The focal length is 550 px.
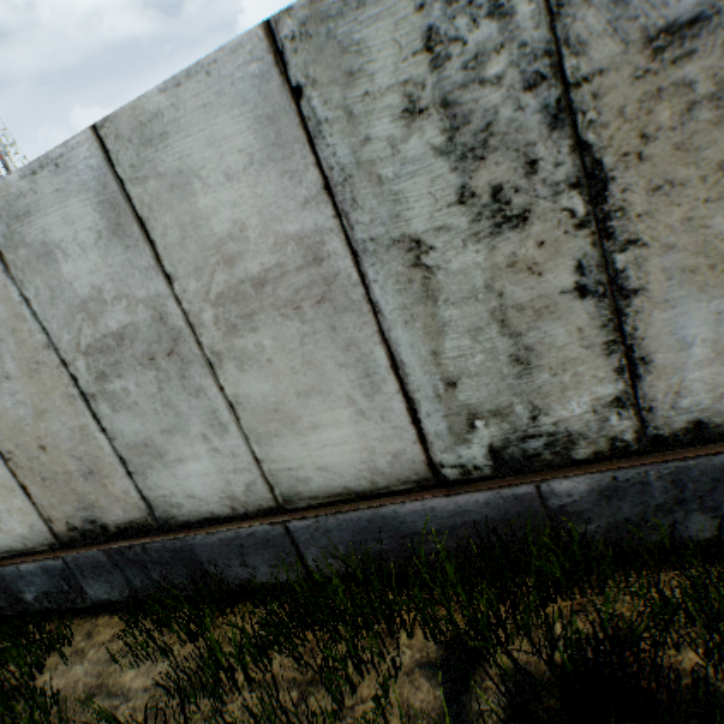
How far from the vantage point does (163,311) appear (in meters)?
3.63

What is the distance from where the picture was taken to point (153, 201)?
3.33 metres

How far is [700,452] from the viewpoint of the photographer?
133 inches

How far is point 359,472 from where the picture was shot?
388 cm

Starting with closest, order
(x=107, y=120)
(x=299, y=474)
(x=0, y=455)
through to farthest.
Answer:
1. (x=107, y=120)
2. (x=299, y=474)
3. (x=0, y=455)

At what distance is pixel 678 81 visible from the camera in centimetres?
272

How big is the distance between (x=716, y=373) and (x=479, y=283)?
52.1 inches

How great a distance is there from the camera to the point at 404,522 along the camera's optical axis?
3.93 metres

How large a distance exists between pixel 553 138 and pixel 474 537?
8.26ft

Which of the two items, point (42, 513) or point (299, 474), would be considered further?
point (42, 513)

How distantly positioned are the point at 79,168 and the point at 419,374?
8.22 feet

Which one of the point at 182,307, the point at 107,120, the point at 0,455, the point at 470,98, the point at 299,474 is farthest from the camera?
the point at 0,455

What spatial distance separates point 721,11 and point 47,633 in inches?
263

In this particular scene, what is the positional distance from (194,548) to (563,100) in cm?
402

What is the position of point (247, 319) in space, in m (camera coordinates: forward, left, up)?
(3.55, 0.76, 0.27)

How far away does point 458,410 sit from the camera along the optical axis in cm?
355

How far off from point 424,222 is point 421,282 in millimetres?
337

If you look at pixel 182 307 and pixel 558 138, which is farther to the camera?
pixel 182 307

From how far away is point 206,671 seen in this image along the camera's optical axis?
3670 millimetres

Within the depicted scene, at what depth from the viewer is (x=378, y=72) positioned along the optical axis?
2875mm

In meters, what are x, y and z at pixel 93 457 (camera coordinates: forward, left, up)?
(4.29, 2.24, -0.79)

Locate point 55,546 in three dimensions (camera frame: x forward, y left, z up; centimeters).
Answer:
(485, 293, -177)

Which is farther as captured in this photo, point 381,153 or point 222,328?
point 222,328
